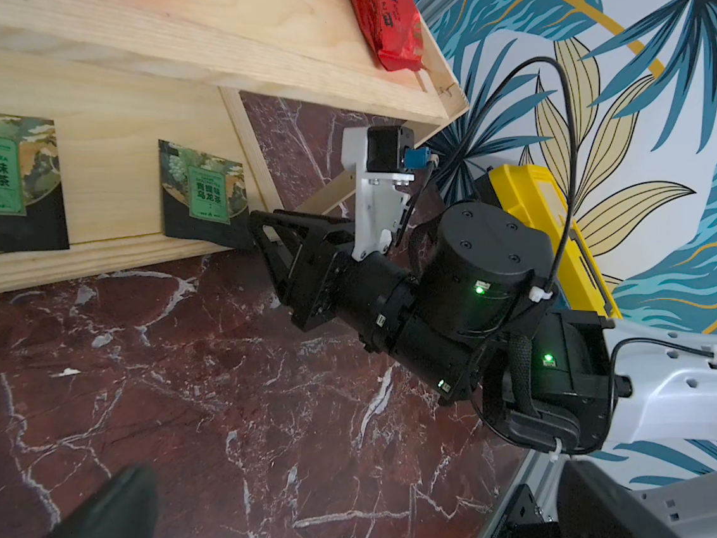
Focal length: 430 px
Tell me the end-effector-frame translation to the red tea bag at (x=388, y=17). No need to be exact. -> Reaching the red tea bag at (x=388, y=17) means the fingers travel 0.02 metres to the right, 0.08 metres up and 0.23 metres forward.
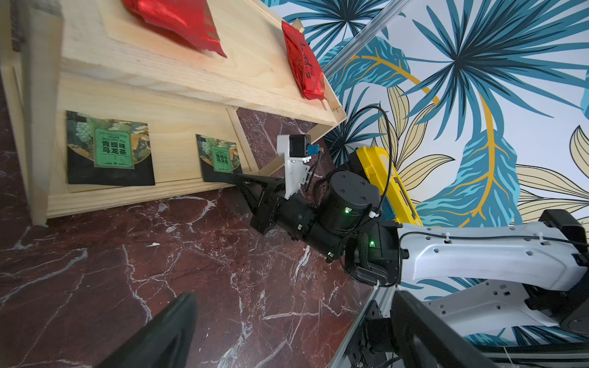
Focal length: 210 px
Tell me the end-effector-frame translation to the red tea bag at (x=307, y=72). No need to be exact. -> Reaching the red tea bag at (x=307, y=72) means the fingers travel 0.02 metres to the right, 0.09 metres up and 0.24 metres forward.
